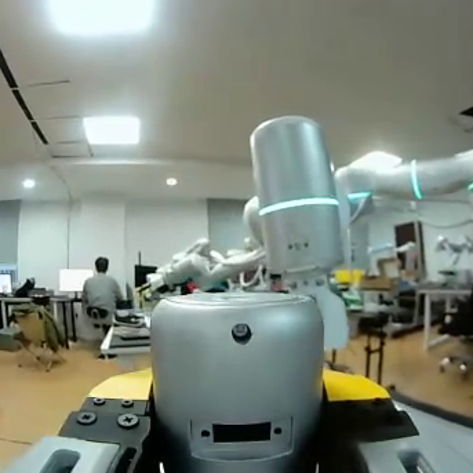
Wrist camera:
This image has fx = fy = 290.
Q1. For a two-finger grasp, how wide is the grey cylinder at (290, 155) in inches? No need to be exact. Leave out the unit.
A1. 3

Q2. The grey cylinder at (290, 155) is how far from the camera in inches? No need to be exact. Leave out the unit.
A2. 13

